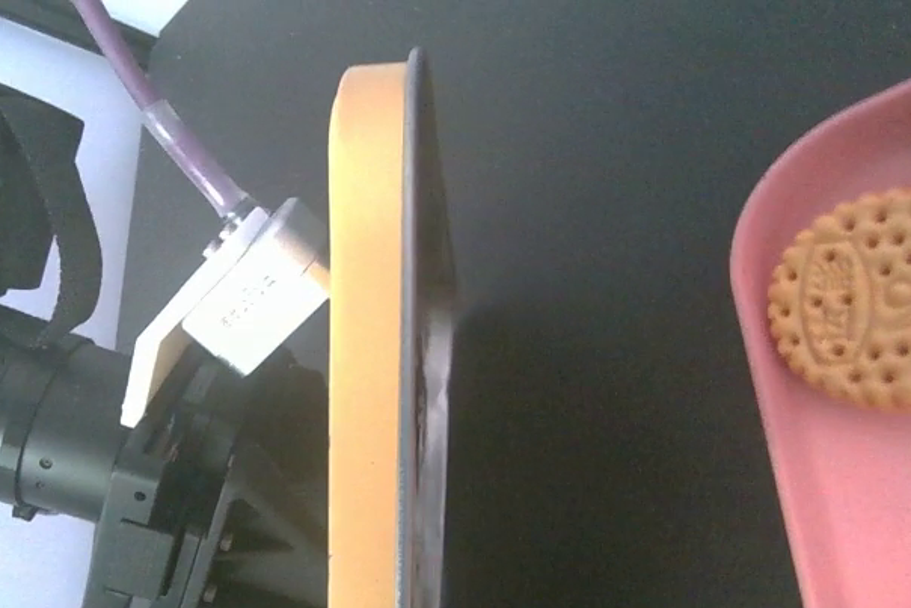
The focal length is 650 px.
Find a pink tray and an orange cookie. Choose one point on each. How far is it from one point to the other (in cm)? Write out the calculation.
Pink tray: pixel (887, 479), depth ≈ 14.1 cm
Orange cookie: pixel (887, 275), depth ≈ 13.9 cm
Gap in the image plane ≈ 4.4 cm
Depth gap = 14.1 - 13.9 = 0.2 cm
Total distance = √(gap in the image plane² + depth gap²) = √(4.4² + 0.2²) = 4.4 cm
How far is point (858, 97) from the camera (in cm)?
15.7
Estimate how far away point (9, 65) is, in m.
0.613
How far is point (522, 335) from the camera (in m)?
0.228
